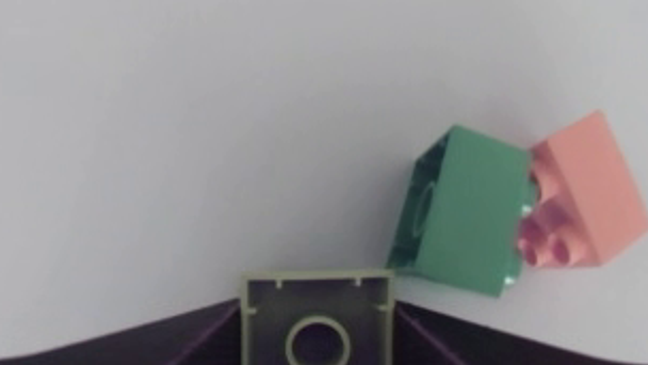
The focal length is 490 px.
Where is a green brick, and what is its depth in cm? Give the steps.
Position in the image: (461, 208)
Endpoints: (449, 284), (488, 137)
Span in the image = √((488 - 449)² + (284 - 137)²) = 152 px
Real span ≈ 3.1 cm
Distance from the camera = focal length × real span / span in the image = 490 × 3.1 / 152 = 10.0 cm
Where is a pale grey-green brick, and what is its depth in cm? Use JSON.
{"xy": [314, 346], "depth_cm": 9.2}
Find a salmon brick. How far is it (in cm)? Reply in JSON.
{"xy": [587, 191], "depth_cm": 9.6}
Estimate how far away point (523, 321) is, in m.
0.120
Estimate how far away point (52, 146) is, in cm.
11.9
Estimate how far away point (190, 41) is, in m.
0.128
